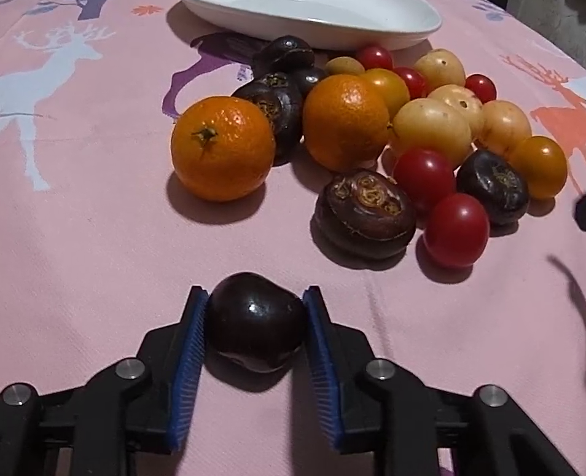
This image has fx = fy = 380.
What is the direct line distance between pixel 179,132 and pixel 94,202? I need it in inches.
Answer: I'd say 2.0 in.
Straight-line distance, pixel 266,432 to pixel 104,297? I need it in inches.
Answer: Looks like 2.9 in.
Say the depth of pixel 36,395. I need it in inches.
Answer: Depth: 2.4 in.
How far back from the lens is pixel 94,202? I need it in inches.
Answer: Somewhere near 6.0 in.
